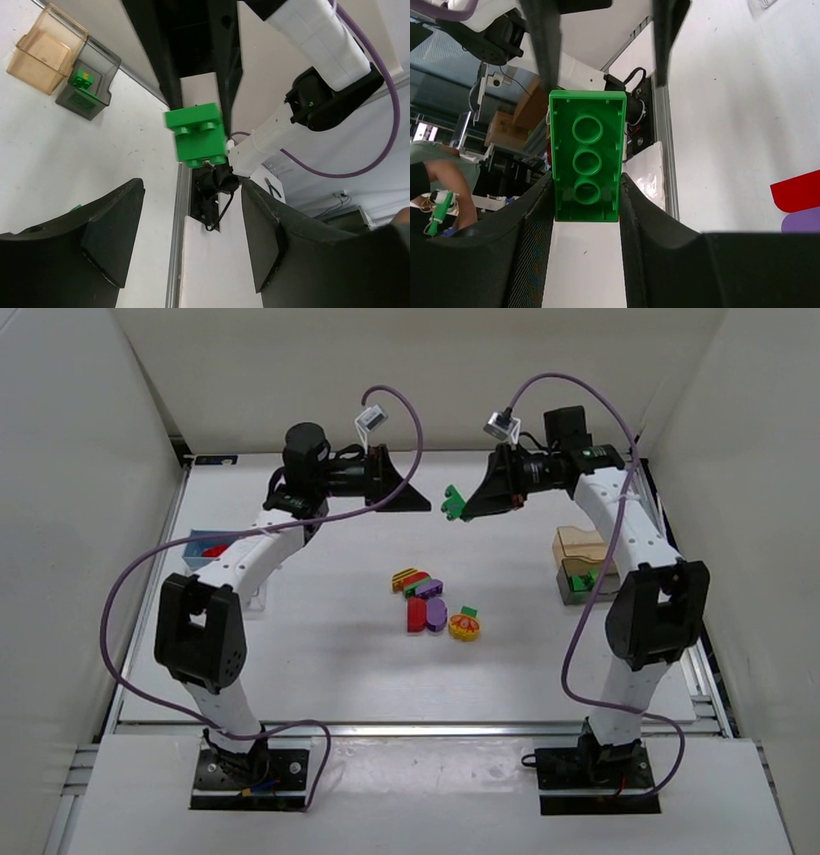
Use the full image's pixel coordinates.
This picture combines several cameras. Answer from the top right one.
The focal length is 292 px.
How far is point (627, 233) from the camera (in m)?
0.097
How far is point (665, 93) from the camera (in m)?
0.663
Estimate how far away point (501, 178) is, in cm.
226.1
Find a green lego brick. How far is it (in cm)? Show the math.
Location: (586, 156)
Opposite edges: (552, 155), (622, 156)
Size in the image = √((622 - 552)² + (156 - 155)²) = 70 px
Real size ≈ 3.1 cm
Distance from the camera = focal length · real size / size in the image = 292 · 3.1 / 70 = 12.9 cm
